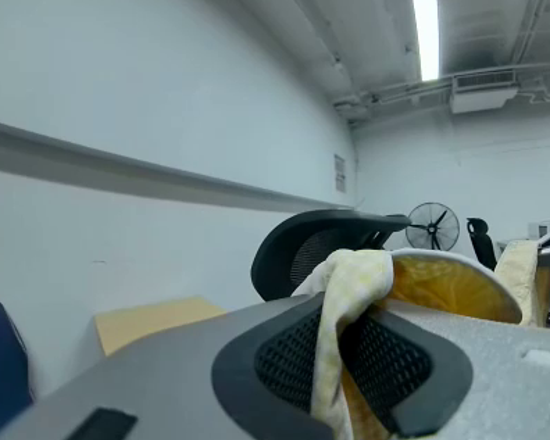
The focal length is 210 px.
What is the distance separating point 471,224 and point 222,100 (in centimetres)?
245.4

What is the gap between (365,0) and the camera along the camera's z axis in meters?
1.244

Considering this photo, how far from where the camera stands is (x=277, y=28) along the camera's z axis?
1.652m

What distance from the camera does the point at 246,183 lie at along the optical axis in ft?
5.338

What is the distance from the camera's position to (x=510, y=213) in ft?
6.090

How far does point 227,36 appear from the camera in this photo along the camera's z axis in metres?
1.339

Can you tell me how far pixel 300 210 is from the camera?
7.845 ft

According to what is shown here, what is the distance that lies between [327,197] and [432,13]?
2.304 m

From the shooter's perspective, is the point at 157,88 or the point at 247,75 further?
the point at 247,75

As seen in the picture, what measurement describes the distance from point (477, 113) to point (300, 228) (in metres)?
3.927

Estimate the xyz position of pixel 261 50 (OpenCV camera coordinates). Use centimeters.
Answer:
(-21.9, -156.7, 164.0)

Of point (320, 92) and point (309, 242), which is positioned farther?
point (320, 92)

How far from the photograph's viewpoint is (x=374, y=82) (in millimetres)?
2445

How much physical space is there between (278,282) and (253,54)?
6.606 feet

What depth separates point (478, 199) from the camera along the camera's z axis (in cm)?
217.9

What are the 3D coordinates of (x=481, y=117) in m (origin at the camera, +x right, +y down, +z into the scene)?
(3.170, -1.566, 1.991)

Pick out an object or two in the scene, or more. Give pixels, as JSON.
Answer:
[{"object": "cloth", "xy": [352, 385]}]

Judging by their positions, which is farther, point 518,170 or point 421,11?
point 518,170
